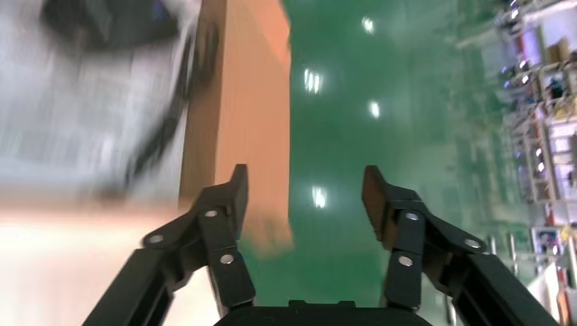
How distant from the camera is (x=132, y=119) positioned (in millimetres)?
234

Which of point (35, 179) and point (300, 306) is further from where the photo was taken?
point (35, 179)

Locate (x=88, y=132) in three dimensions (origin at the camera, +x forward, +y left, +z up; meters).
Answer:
(0.214, 0.147, 0.025)

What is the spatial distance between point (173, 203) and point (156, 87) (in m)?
0.099

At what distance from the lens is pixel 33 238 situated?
0.191 metres

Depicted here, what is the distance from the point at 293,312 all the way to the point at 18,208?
20.8 centimetres

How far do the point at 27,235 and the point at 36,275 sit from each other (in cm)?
2.7

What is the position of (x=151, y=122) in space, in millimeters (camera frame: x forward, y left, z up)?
(243, 114, 36)

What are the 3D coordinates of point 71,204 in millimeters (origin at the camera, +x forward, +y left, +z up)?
(202, 151, -27)

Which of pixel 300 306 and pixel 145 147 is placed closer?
pixel 300 306

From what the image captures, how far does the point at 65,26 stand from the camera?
0.702ft

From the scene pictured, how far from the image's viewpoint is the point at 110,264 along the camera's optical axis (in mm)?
216

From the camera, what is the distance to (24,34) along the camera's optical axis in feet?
0.652

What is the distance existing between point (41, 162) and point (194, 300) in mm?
155

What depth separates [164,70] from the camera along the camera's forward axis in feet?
0.834

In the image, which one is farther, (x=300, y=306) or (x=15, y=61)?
(x=15, y=61)

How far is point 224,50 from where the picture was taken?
9.89 inches

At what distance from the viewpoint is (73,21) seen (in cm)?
21.8

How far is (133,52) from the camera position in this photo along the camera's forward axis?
0.241 m

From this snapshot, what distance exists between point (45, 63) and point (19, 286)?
14.8 centimetres

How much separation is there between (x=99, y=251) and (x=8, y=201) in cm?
6.2
